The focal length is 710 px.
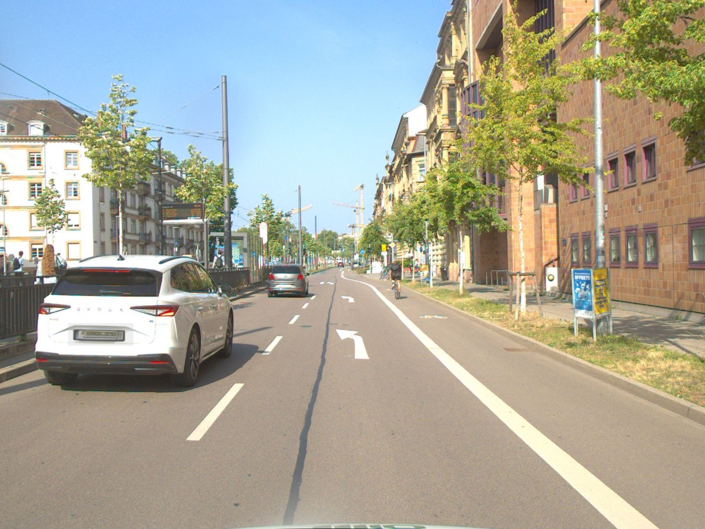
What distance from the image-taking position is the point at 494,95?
59.9ft

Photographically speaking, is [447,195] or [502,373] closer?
[502,373]

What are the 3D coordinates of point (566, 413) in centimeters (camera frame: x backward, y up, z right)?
(-753, -149, 224)

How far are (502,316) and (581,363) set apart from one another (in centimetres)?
848

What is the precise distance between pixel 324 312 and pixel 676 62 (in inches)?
597

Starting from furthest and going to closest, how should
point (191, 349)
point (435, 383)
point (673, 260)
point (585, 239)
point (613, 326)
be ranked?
point (585, 239) → point (673, 260) → point (613, 326) → point (435, 383) → point (191, 349)

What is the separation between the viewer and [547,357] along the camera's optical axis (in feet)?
40.0

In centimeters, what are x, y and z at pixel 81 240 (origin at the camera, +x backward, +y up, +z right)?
(-7736, 249, -2977)

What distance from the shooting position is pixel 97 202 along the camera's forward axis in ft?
259

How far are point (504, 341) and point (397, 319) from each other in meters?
5.54

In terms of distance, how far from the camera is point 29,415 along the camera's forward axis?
7201 mm

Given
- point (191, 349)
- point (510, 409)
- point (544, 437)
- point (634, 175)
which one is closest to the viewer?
point (544, 437)

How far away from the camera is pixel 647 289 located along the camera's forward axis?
18.0 m

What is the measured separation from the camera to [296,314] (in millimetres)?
20982

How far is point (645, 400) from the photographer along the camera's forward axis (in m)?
8.34

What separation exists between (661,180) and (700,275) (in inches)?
110

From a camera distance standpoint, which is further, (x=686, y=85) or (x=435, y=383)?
(x=435, y=383)

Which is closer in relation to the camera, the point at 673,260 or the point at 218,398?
the point at 218,398

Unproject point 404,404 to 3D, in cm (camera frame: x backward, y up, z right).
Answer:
(-791, -148, 57)

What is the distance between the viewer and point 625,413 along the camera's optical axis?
762 cm

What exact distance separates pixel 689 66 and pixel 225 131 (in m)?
27.4

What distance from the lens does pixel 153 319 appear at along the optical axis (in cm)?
754

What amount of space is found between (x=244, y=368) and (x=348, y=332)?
5818 mm
